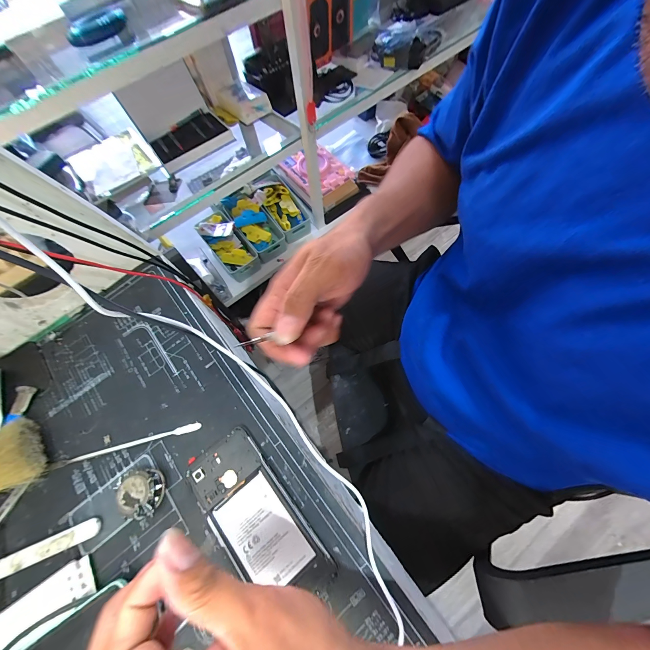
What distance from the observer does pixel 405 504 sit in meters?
0.424

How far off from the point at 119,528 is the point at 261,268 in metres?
0.758

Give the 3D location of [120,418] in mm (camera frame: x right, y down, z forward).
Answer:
(-222, 101, 316)

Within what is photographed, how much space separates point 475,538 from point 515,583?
8.1 centimetres

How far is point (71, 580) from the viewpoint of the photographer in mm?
255

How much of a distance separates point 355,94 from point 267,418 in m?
0.836

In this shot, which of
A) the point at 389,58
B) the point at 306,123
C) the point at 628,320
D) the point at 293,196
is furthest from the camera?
the point at 293,196

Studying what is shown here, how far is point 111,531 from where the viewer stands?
278 millimetres

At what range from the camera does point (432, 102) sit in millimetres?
1115

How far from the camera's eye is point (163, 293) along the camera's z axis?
36.8 centimetres

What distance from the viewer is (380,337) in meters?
0.504

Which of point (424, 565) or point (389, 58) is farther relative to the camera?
point (389, 58)

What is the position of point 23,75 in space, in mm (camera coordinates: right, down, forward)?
(-464, -385, 448)

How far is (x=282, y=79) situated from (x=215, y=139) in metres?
0.282

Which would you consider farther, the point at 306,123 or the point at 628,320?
the point at 306,123

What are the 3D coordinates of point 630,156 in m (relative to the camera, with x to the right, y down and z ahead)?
(0.152, -0.084, 0.145)

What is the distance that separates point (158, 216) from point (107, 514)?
60.7 cm

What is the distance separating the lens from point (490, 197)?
23.0 centimetres

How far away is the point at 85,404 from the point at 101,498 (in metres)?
0.101

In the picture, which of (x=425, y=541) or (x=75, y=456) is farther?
(x=425, y=541)

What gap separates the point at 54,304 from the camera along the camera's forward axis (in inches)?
13.68

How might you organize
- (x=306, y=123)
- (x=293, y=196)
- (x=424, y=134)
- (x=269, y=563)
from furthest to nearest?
(x=293, y=196)
(x=306, y=123)
(x=424, y=134)
(x=269, y=563)

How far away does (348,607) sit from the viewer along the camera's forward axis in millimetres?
245
